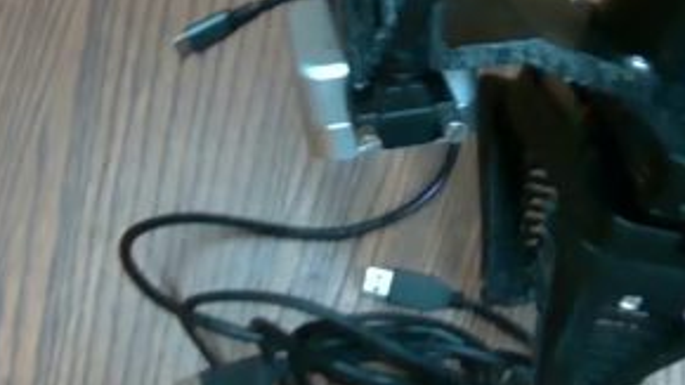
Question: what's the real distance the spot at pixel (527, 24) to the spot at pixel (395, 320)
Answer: 21 cm

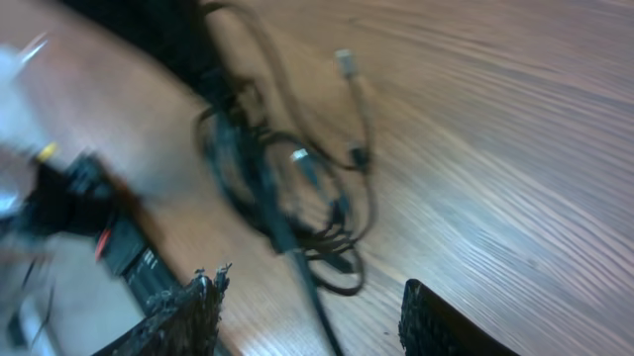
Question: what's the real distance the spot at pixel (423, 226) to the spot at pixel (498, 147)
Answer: 12 cm

